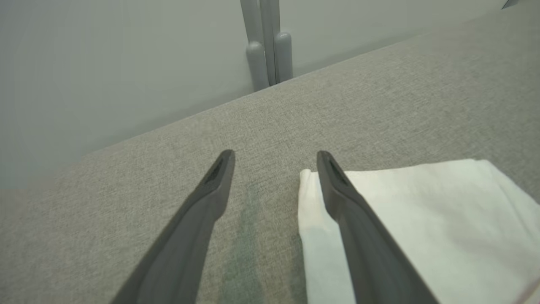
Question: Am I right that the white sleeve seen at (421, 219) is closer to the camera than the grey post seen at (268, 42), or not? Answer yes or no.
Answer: yes

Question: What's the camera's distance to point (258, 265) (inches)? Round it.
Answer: 4in

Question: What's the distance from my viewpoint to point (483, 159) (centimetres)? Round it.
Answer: 13cm

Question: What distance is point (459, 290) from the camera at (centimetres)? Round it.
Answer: 10cm

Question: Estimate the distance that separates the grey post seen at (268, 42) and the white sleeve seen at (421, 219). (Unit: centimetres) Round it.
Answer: 44cm

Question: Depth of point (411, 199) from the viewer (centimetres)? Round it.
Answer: 12cm

